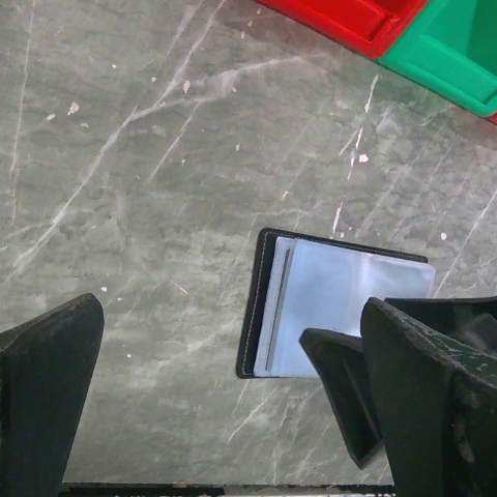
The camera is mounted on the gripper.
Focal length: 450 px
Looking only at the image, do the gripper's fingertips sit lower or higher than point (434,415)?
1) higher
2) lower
1
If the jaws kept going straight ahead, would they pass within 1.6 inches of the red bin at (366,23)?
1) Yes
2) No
2
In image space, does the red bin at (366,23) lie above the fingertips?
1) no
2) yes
2
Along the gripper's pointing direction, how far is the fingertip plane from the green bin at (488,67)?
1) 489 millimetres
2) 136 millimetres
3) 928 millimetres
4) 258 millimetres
4
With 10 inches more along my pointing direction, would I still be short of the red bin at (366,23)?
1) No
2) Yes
1
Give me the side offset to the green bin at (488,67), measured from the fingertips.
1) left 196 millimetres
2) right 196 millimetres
2
